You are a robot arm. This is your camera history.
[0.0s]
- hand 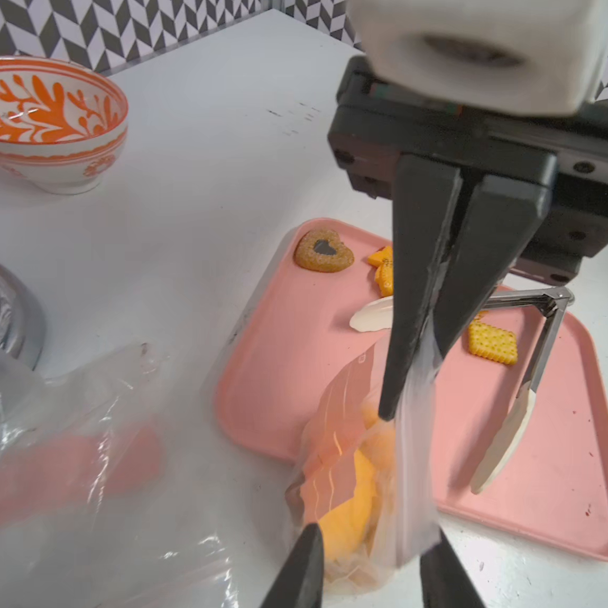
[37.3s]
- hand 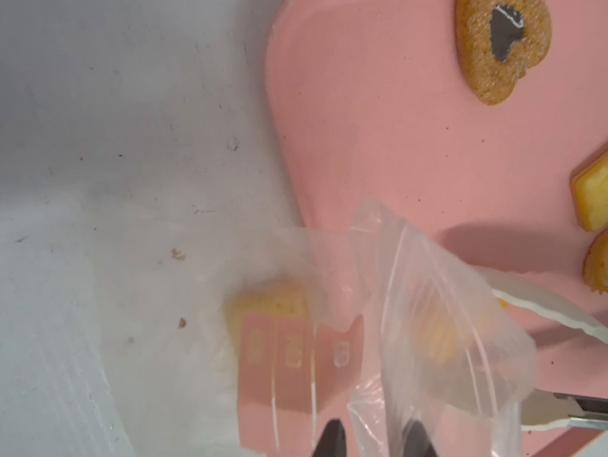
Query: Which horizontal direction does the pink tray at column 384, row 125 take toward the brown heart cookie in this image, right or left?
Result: right
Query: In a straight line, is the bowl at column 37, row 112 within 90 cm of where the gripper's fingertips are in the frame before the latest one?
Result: Yes
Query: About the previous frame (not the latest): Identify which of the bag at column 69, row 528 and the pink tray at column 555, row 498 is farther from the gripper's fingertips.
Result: pink tray
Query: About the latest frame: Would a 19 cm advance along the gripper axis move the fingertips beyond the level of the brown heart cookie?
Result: Yes
